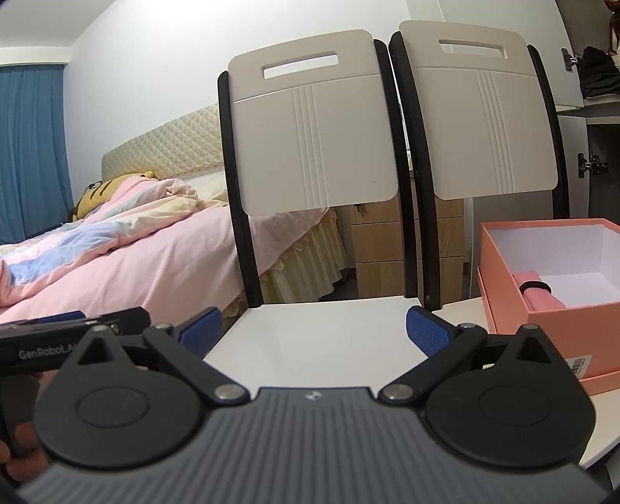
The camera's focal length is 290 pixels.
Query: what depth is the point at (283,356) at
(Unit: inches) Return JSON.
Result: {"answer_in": 15.6}
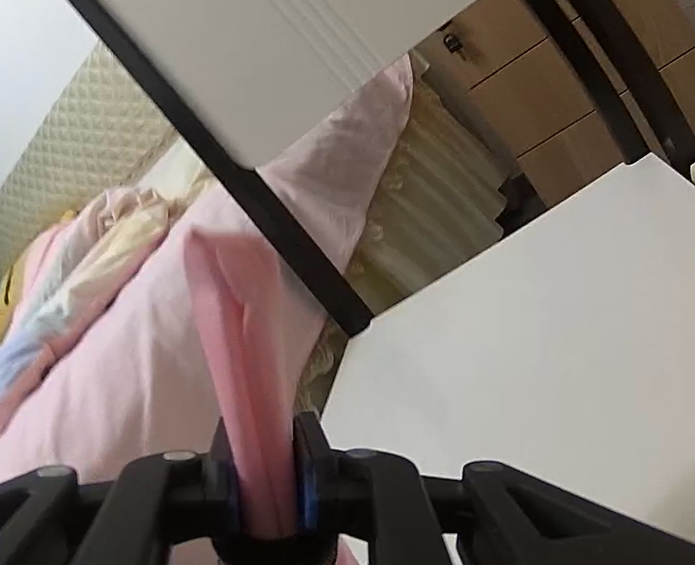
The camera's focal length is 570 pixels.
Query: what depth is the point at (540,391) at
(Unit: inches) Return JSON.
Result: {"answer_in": 12.5}
